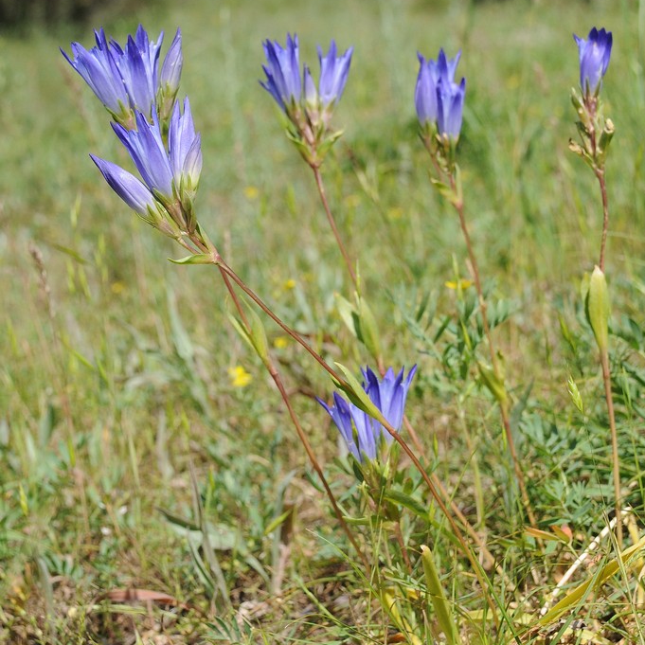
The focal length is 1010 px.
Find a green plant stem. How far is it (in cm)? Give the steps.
Pixel: (393, 433)
Opposite edges: (188, 235), (495, 617)
Size in the image = sqrt((495 - 188)^2 + (617 - 235)^2) = 490 px
Actual size: about 18.1 cm
Depth = focal length * actual size / size in the image = 1010 * 18.1 / 490 = 37.3 cm
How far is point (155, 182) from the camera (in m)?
0.36
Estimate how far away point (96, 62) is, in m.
0.38
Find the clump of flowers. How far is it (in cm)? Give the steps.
Pixel: (307, 94)
Opposite edges: (292, 36), (320, 164)
Size in the image = sqrt((320 - 292)^2 + (164 - 36)^2) = 131 px
Actual size: about 5.5 cm
Depth = focal length * actual size / size in the image = 1010 * 5.5 / 131 = 42.4 cm
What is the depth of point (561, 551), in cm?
45.9
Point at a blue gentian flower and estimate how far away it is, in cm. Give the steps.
Pixel: (158, 167)
Opposite edges: (152, 223), (175, 103)
Size in the image = sqrt((175 - 152)^2 + (223 - 103)^2) = 122 px
Actual size: about 4.3 cm
Depth = focal length * actual size / size in the image = 1010 * 4.3 / 122 = 35.6 cm
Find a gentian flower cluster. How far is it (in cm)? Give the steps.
Pixel: (592, 98)
Opposite edges: (592, 168), (593, 28)
Size in the image = sqrt((593 - 592)^2 + (168 - 28)^2) = 140 px
Actual size: about 5.5 cm
Depth = focal length * actual size / size in the image = 1010 * 5.5 / 140 = 39.7 cm
